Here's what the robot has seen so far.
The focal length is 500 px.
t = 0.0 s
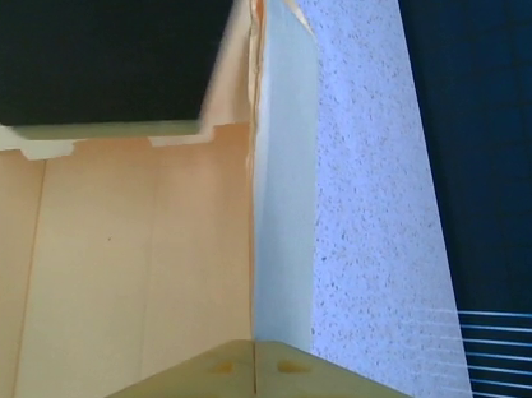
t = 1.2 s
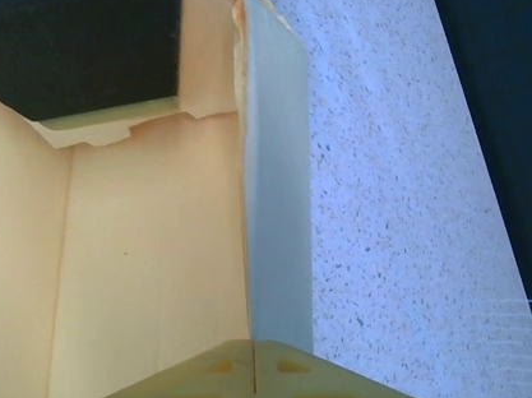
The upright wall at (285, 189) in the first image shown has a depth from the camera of 11.6 centimetres.
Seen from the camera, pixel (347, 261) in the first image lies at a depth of 36.1 centimetres.
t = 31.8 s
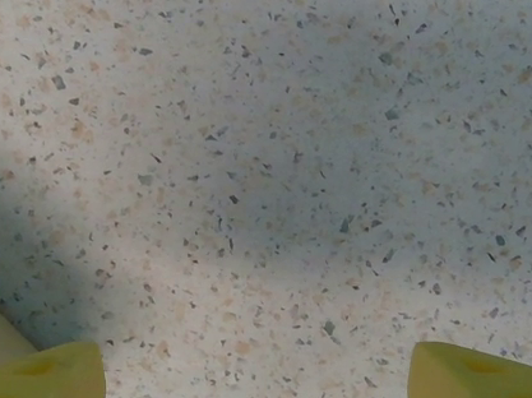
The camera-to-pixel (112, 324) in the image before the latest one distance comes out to 16.4 centimetres.
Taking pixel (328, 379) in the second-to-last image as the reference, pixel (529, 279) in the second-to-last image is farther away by 47.9 centimetres.
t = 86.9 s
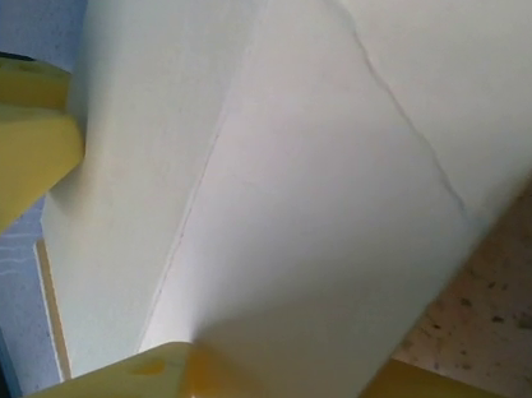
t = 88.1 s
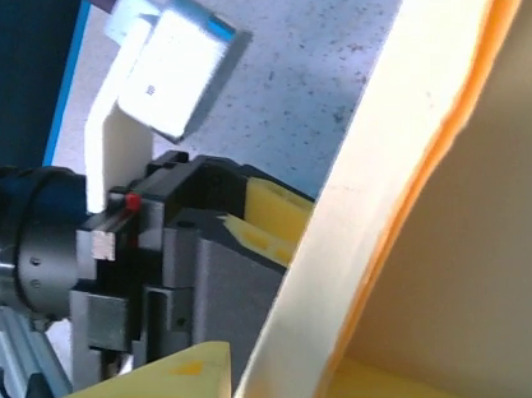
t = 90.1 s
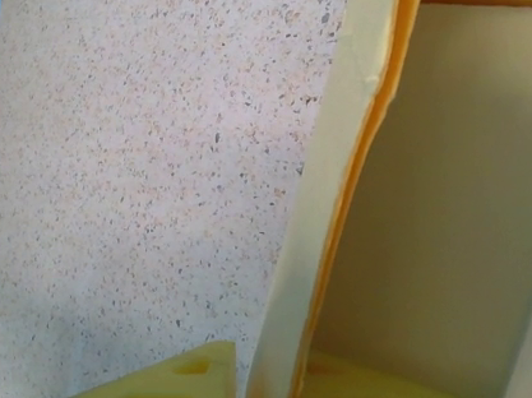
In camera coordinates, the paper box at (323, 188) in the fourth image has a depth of 6.7 centimetres.
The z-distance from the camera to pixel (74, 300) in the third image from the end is 16.2 centimetres.
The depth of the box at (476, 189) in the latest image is 7.9 centimetres.
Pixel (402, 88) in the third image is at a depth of 15.4 centimetres.
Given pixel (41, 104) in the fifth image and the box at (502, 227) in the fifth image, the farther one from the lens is pixel (41, 104) in the fifth image.
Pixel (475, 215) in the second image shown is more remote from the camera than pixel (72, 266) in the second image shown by 29.9 centimetres.
